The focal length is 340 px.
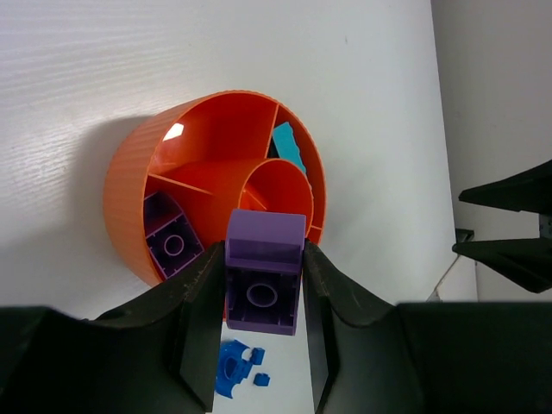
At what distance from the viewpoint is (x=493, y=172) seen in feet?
2.27

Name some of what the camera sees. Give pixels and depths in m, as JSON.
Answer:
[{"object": "purple lego", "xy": [263, 297], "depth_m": 0.145}]

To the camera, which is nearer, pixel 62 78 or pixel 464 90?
pixel 62 78

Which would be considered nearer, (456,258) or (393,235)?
(393,235)

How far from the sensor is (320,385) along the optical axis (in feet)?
0.28

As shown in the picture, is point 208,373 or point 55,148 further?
point 55,148

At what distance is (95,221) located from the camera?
24.2cm

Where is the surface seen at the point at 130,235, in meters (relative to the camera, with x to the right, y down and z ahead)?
(-0.082, 0.015, 0.187)

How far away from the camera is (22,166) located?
0.21 metres

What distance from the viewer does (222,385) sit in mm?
310

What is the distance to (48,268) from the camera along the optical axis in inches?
8.82

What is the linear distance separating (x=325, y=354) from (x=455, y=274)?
0.77 metres

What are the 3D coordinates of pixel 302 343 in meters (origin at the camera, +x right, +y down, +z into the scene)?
(0.028, 0.164, 0.406)

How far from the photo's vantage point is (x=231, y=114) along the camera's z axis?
24.0 centimetres

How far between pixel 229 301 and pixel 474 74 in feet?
2.29

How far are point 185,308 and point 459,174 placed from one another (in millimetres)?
786

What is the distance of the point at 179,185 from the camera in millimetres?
190

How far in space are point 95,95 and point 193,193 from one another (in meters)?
0.11
